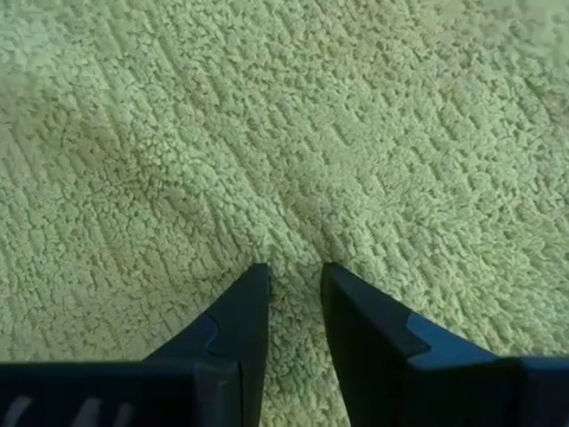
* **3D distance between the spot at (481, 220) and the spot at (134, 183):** 0.09 m.
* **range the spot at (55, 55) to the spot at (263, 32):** 0.06 m.
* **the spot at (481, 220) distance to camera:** 0.10 m.
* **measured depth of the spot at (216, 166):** 0.10 m.
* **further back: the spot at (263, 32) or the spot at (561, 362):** The spot at (263, 32).
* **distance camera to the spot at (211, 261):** 0.10 m.
